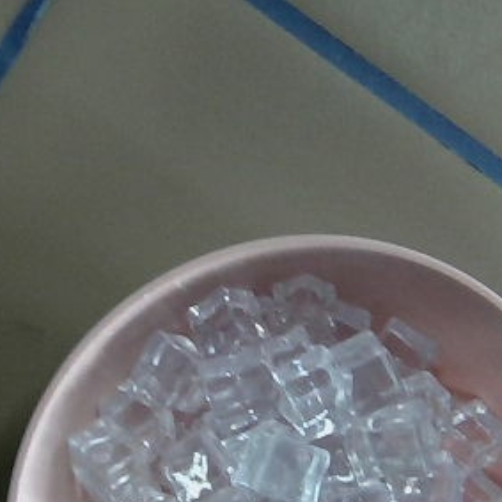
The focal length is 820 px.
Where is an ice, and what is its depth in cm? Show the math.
Pixel: (281, 465)
Opposite edges: (240, 452), (320, 481)
Apparent size = √((320 - 240)² + (481 - 452)²) = 85 px
Physical size ≈ 3.0 cm
Depth = focal length · physical size / apparent size = 820 · 3.0 / 85 = 28.9 cm
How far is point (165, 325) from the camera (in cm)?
30.9
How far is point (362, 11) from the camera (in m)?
0.353
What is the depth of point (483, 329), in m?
0.286
